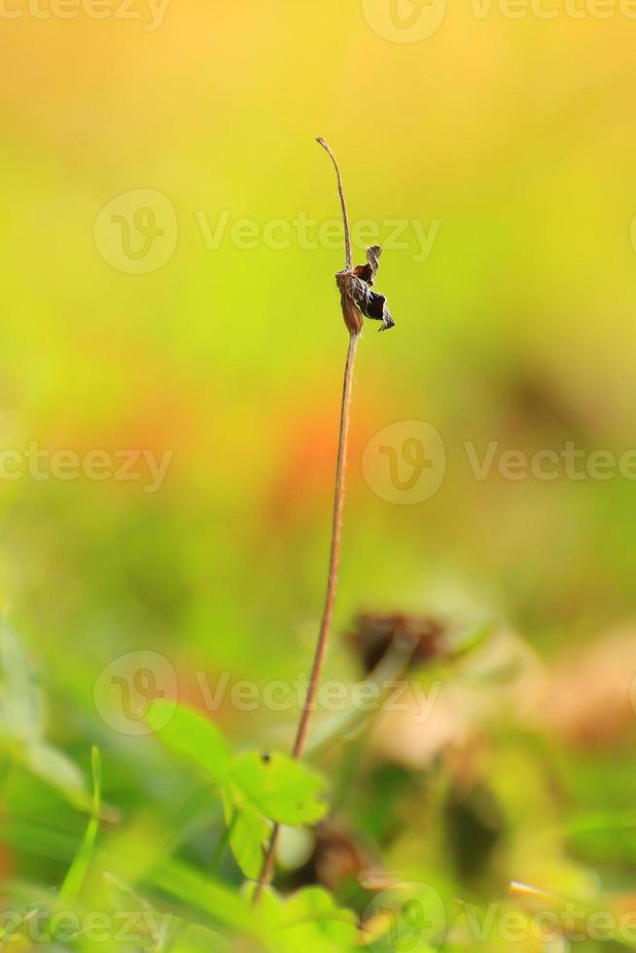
(1) closest to cam between the tall thin plant stem and the dried seed pod at (395, 632)?
Solution: The tall thin plant stem.
(2) How long is the dried seed pod at (395, 632), measured along its longest visible side (m)?
Solution: 0.019 metres.
(3) Need depth of the withered flower head at (359, 274) from the camera. Measure in m.
Solution: 0.251 metres.
(4) Whats the length of the withered flower head at (359, 274)
Measure in m.
Solution: 0.030 metres.
(5) Give the true size of the tall thin plant stem along its longest axis. Measure in m.
Solution: 0.116 metres.
(6) How far are the green leaf at (88, 835) and the dried seed pod at (395, 632) from each other (m)?
Solution: 0.085 metres.
